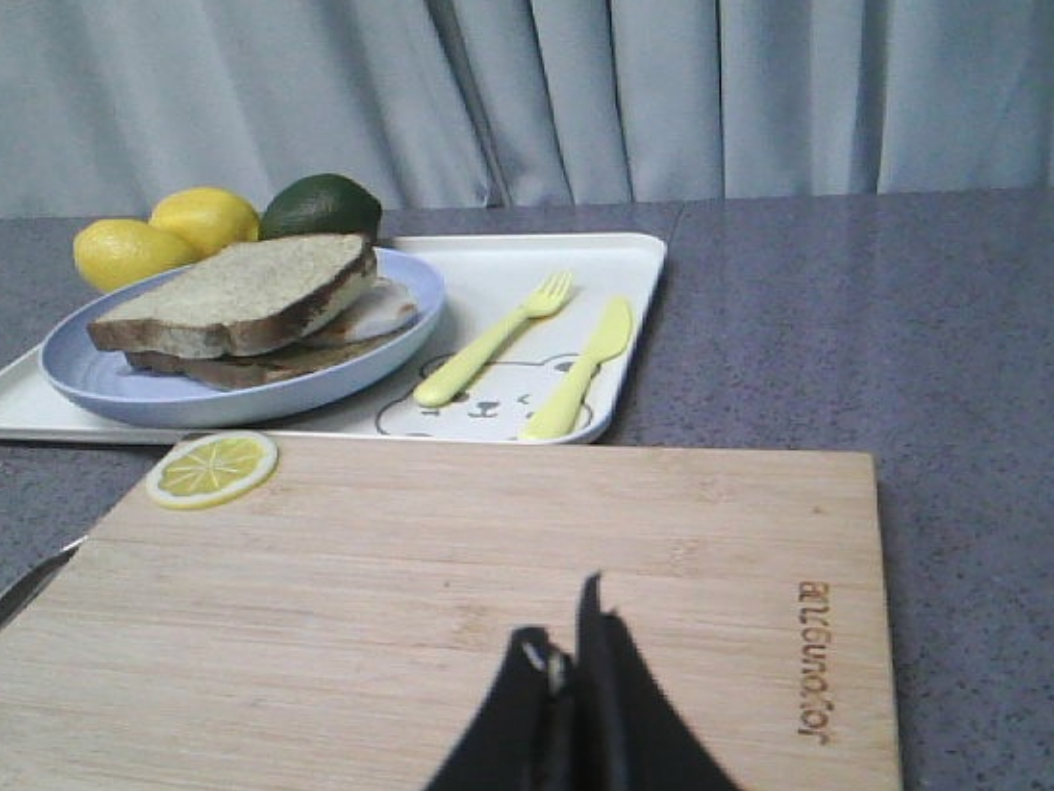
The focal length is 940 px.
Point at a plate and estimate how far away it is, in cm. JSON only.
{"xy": [95, 380], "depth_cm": 52.6}
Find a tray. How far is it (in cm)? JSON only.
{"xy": [489, 274], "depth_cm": 64.3}
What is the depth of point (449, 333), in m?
0.57
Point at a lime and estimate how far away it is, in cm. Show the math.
Pixel: (326, 203)
Opposite edges: (270, 205), (382, 207)
Apparent span = sqrt((382 - 270)^2 + (207 - 205)^2) = 112 px
Actual span: about 7.4 cm
Depth = focal length * actual span / apparent span = 940 * 7.4 / 112 = 62.1 cm
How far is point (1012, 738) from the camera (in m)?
0.29
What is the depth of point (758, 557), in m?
0.35
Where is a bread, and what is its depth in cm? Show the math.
Pixel: (249, 299)
Opposite edges: (145, 351), (367, 240)
Apparent span = sqrt((367 - 145)^2 + (351 - 240)^2) = 248 px
Actual span: about 13.3 cm
Depth = focal length * actual span / apparent span = 940 * 13.3 / 248 = 50.4 cm
